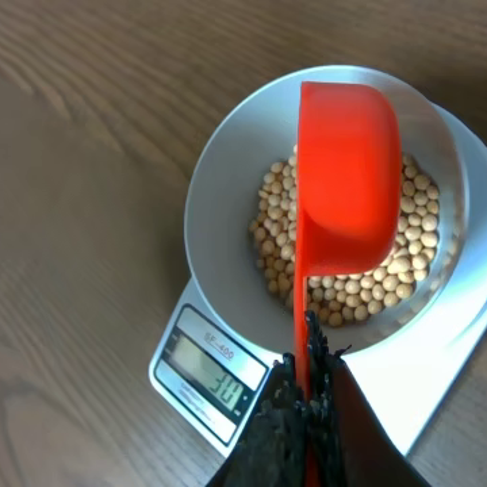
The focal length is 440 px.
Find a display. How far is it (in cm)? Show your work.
Pixel: (191, 359)
Endpoints: (175, 345), (237, 398)
Apparent span = sqrt((237 - 175)^2 + (398 - 345)^2) = 82 px
Physical span ≈ 5.0 cm
Depth = focal length * physical span / apparent span = 440 * 5.0 / 82 = 26.8 cm
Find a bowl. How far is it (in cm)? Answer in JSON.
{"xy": [252, 141], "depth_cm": 20.8}
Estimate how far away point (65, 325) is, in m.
0.332
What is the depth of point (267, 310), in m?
0.201
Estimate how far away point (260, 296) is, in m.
0.208
